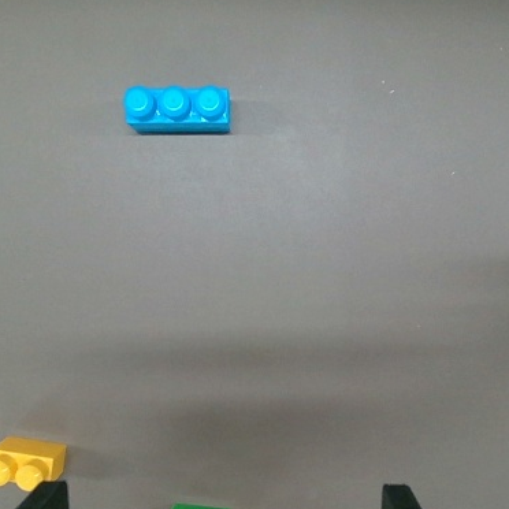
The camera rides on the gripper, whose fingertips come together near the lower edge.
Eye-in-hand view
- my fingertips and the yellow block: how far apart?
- Approximately 17.0 inches.
